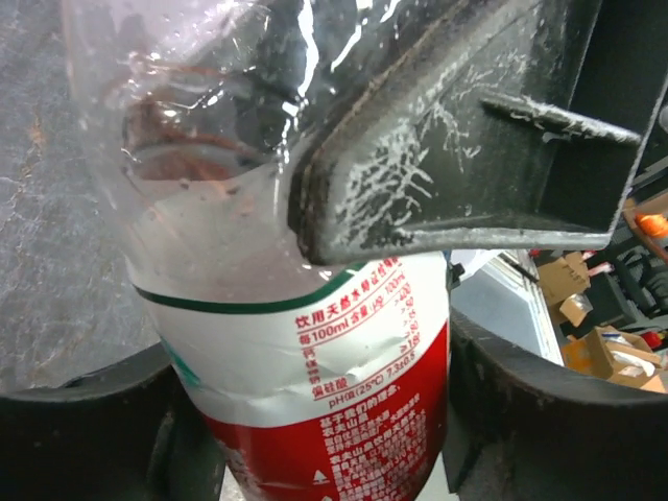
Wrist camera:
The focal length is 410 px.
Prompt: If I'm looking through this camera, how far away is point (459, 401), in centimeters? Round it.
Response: roughly 10 centimeters

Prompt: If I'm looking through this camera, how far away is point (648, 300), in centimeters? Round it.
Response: roughly 309 centimeters

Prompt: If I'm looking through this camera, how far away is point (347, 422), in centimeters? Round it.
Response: roughly 7 centimeters

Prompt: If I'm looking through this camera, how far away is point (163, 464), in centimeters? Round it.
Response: roughly 8 centimeters

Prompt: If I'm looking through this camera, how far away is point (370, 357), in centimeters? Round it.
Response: roughly 6 centimeters

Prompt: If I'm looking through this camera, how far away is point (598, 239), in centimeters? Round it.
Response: roughly 9 centimeters

